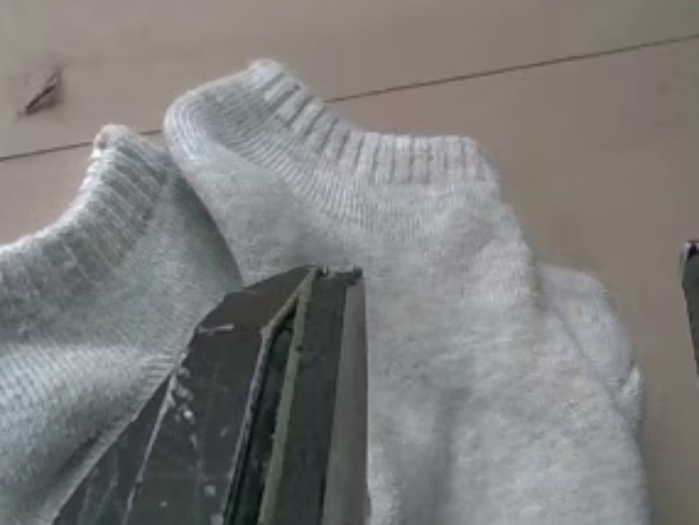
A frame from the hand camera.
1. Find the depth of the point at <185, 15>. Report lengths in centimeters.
22.2 centimeters
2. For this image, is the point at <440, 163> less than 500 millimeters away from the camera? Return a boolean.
true
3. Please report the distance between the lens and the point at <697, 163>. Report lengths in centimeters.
31.0 centimeters
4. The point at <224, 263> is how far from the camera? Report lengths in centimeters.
19.6 centimeters
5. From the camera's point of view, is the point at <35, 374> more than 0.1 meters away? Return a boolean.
true
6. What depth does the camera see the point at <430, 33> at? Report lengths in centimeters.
26.5 centimeters
